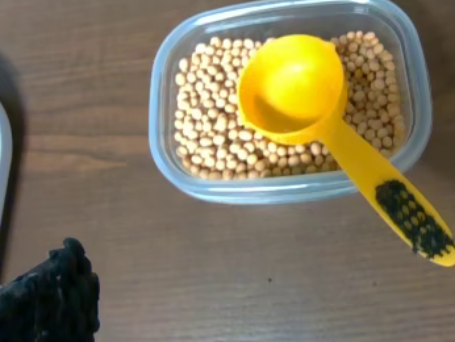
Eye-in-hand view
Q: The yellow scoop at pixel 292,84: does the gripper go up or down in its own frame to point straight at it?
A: Down.
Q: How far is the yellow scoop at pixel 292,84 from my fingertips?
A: 183 millimeters.
